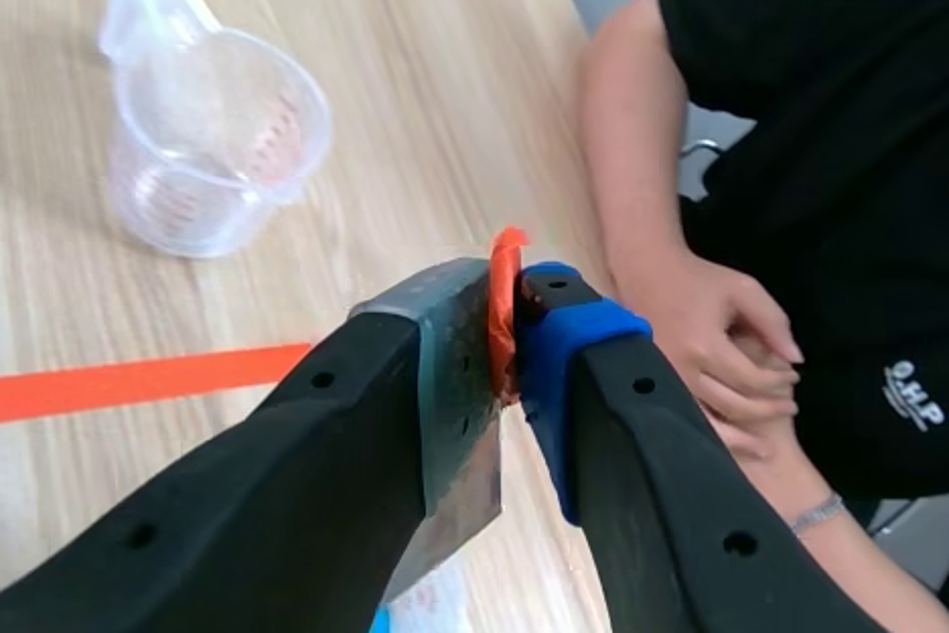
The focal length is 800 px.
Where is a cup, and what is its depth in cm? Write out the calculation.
Pixel: (220, 136)
Opposite edges: (214, 17), (214, 256)
Span in pixels = 256 - 17 = 239 px
Physical span ≈ 11.6 cm
Depth = focal length · physical span / span in pixels = 800 · 11.6 / 239 = 38.8 cm
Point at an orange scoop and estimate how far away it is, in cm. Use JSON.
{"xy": [499, 313], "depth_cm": 12.3}
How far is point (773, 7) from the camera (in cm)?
61.8
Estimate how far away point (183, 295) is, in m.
0.392
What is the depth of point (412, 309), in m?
0.105
